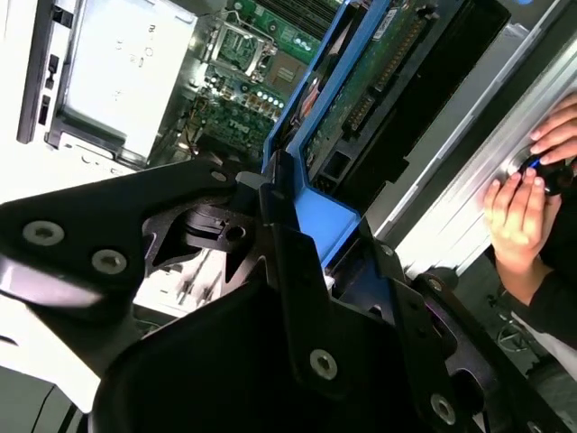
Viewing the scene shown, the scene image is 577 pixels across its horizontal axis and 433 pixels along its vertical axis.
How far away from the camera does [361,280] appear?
12.2 cm

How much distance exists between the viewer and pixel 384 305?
0.328 ft

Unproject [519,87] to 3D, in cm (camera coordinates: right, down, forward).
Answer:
(19.2, -10.5, 29.1)

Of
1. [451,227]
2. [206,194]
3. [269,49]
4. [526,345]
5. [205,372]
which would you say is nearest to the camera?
[205,372]

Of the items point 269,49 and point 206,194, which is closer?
point 206,194

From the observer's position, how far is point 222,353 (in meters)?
0.066

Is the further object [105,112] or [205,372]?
[105,112]

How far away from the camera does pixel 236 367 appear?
0.065m

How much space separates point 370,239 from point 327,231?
0.016 m

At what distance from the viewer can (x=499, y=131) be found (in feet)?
1.632

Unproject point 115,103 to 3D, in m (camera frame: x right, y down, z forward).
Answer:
(-0.144, -0.094, 0.297)

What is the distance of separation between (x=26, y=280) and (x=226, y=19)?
389 millimetres

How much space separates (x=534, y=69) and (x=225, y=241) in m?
0.304

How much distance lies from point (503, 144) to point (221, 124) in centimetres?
39.7

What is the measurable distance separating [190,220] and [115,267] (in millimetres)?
42

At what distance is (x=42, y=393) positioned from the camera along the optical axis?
1.121 meters

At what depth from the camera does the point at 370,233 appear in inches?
5.54

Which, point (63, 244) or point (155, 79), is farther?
point (155, 79)

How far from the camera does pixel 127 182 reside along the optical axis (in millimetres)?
88

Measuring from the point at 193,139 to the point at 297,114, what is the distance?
0.277 m

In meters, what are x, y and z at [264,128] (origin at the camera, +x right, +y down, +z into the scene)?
(-0.029, -0.111, 0.461)

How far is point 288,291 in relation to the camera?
78 millimetres

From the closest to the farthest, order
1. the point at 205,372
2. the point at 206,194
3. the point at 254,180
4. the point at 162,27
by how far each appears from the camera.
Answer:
the point at 205,372 < the point at 206,194 < the point at 254,180 < the point at 162,27
